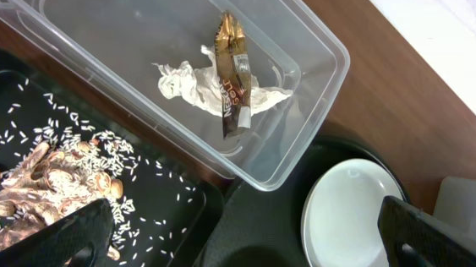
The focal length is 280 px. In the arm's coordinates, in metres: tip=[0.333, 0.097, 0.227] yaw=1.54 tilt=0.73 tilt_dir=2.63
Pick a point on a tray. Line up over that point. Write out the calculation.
Tray: pixel (188, 215)
Spot straight below the gripper: (166, 178)
Offset right in the image ≈ 0.027 m
Offset up in the image ≈ -0.042 m
Image right, in the arm's axes = (cos(yaw), sin(yaw)) = (cos(1.54), sin(1.54)) = (0.031, 1.000)
Image up, in the arm's axes = (-sin(yaw), cos(yaw)) = (-1.000, 0.031)
Move = offset right × image right + offset up × image up = 0.027 × (0.031, 1.000) + (-0.042) × (-1.000, 0.031) = (0.043, 0.026) m
New position = tip + move = (0.333, 0.097) + (0.043, 0.026) = (0.376, 0.123) m
Length of the move = √(0.043² + 0.026²) = 0.050 m
Already lined up (within 0.02 m)? 0.050 ≥ 0.02, so no
